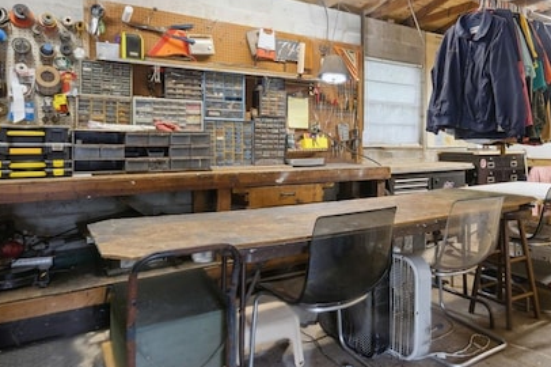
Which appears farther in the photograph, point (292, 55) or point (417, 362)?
point (292, 55)

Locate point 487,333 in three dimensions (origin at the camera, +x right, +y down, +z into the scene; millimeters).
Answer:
(1377, 968, 2578)

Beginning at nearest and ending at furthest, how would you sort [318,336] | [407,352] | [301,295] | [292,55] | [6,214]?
[301,295] → [407,352] → [318,336] → [6,214] → [292,55]

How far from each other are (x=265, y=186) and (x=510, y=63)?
207 cm

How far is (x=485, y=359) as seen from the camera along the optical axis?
237 centimetres

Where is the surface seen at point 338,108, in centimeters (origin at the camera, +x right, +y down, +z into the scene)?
(72, -85, 450)

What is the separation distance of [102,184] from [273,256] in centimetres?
151

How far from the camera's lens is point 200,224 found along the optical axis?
2.17 m

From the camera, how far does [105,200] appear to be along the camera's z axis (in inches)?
141

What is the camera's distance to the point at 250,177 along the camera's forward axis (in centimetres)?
329

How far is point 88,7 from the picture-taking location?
3.39 metres

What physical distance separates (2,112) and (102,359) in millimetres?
2054

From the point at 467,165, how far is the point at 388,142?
1.01 meters

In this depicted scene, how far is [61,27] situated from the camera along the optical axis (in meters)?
3.34

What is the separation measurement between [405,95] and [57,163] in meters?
3.95

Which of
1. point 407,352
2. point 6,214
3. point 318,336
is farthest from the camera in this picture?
point 6,214

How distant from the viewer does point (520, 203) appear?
2.68 meters

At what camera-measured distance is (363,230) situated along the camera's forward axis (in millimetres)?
1821

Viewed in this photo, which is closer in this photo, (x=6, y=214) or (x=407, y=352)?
(x=407, y=352)

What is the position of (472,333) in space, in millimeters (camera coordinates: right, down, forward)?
(1327, 1002, 2685)

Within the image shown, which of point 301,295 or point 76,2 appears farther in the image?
point 76,2

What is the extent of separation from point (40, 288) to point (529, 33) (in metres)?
3.69

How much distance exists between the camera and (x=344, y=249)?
182 cm
